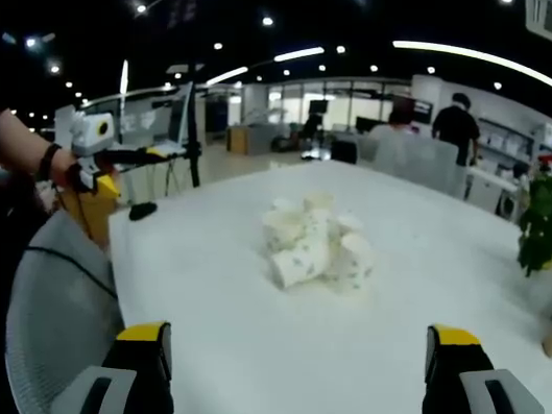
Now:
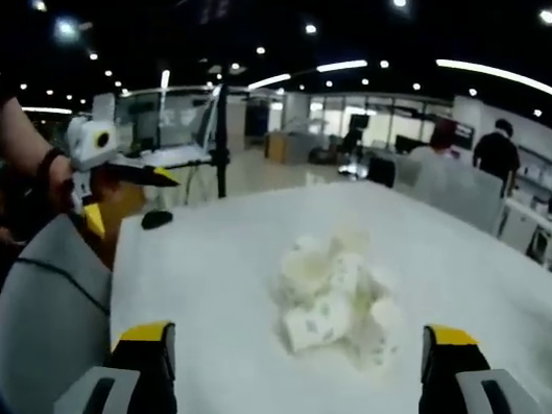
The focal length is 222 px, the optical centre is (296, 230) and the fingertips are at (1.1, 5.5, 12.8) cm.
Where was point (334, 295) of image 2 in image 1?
[310, 239]
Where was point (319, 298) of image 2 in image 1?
[299, 241]
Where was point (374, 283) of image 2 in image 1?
[342, 226]
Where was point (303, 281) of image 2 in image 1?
[283, 226]
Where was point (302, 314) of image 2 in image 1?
[287, 253]
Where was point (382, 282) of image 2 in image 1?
[348, 224]
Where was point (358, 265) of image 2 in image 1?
[327, 218]
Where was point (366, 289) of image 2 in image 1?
[336, 233]
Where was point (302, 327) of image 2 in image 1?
[289, 263]
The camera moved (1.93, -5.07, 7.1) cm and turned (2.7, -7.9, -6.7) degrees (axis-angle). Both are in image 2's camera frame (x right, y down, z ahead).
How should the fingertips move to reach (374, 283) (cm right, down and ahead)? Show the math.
Same point in image 1: (342, 226)
Lens distortion: too large to triangulate
Estimated depth ≈ 28.1 cm
Right of the camera ≈ 10.5 cm
Down from the camera ≈ 7.2 cm
From the fingertips = (right, down, depth) - fingertips = (10.5, 7.2, 28.1) - (1.1, 5.5, 12.8) = (9.4, 1.7, 15.3) cm
Between the fingers? no
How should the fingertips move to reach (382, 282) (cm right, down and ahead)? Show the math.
Same point in image 1: (348, 224)
Lens distortion: too large to triangulate
Estimated depth ≈ 27.8 cm
Right of the camera ≈ 11.7 cm
Down from the camera ≈ 7.0 cm
From the fingertips = (right, down, depth) - fingertips = (11.7, 7.0, 27.8) - (1.1, 5.5, 12.8) = (10.6, 1.5, 15.0) cm
Between the fingers? no
